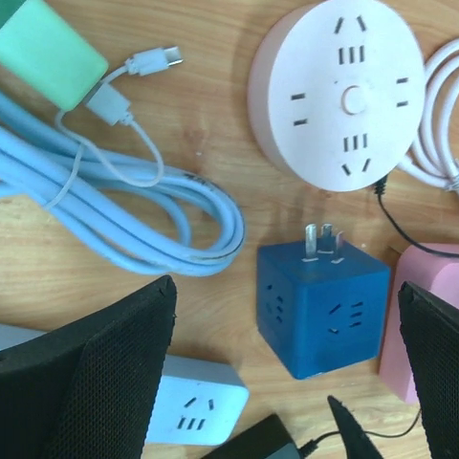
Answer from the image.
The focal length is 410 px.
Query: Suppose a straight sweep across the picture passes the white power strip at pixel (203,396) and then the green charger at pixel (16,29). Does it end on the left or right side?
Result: left
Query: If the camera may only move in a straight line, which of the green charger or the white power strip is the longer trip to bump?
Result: the white power strip
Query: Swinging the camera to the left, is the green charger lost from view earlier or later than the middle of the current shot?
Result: later
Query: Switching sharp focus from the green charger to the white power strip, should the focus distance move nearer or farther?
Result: farther
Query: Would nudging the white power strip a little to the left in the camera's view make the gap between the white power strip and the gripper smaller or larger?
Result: larger
